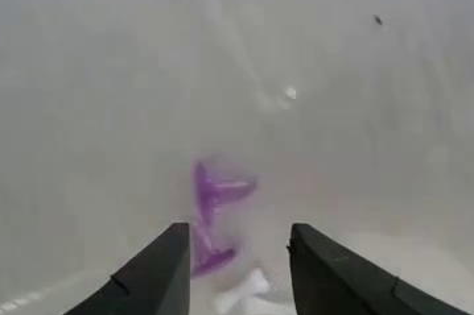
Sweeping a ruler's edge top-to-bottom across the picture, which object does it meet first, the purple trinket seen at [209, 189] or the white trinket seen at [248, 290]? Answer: The purple trinket
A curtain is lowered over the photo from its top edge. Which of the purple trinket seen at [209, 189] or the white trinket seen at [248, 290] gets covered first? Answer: The purple trinket
